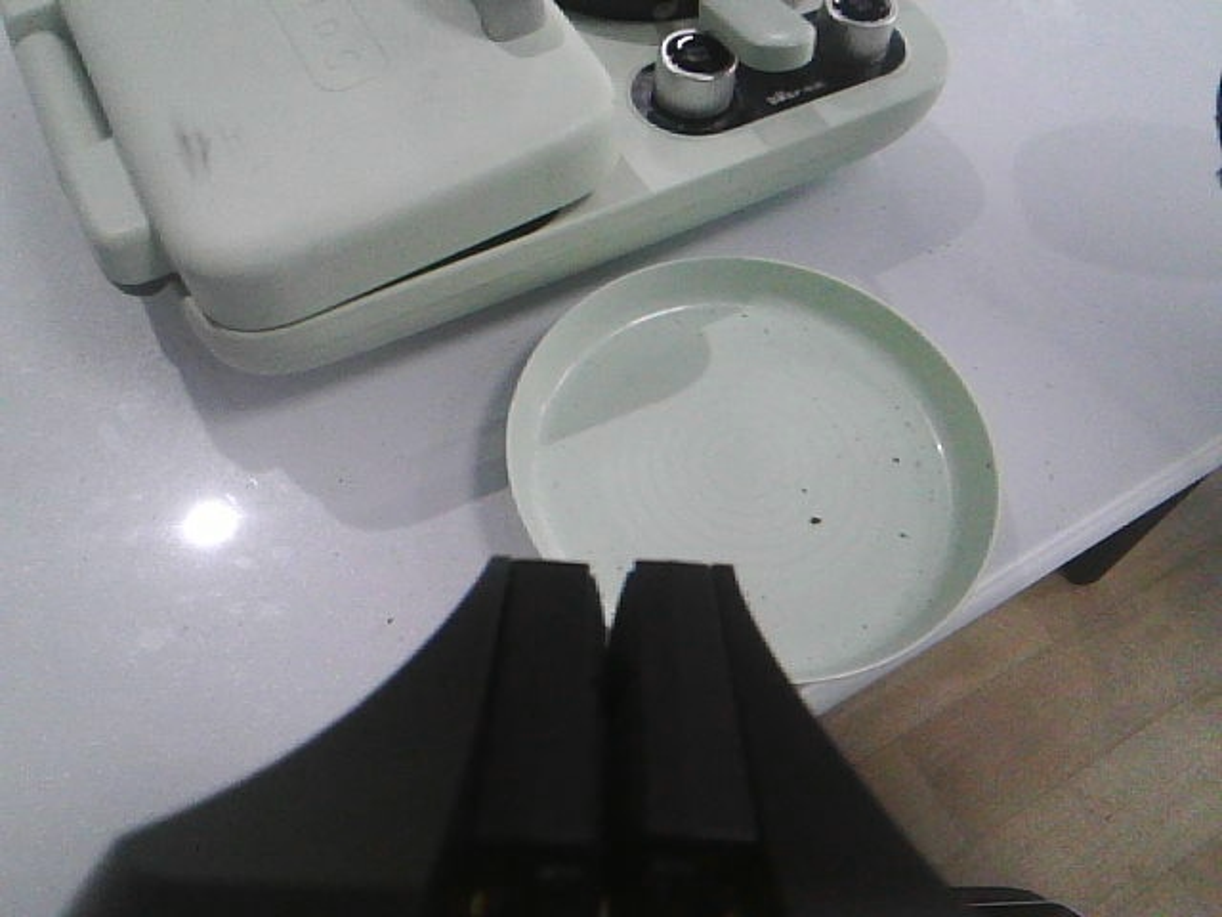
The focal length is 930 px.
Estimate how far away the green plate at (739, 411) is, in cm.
34.4
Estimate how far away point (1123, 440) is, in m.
0.389
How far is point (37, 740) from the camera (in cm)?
30.2
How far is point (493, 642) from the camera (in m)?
0.094
